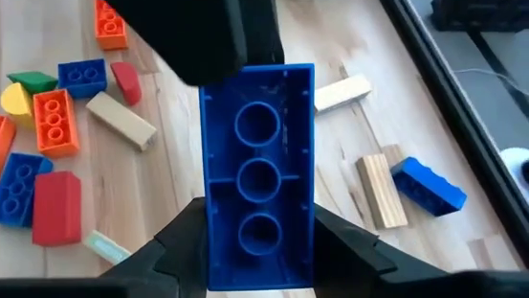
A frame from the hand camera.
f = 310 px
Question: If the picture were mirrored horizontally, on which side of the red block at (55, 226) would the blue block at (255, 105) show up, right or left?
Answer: Left

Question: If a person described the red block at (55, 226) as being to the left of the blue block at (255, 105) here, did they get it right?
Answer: Yes

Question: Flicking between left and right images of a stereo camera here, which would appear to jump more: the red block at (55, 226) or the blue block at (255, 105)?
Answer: The blue block

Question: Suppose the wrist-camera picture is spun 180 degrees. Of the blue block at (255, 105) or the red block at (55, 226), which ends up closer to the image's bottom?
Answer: The blue block

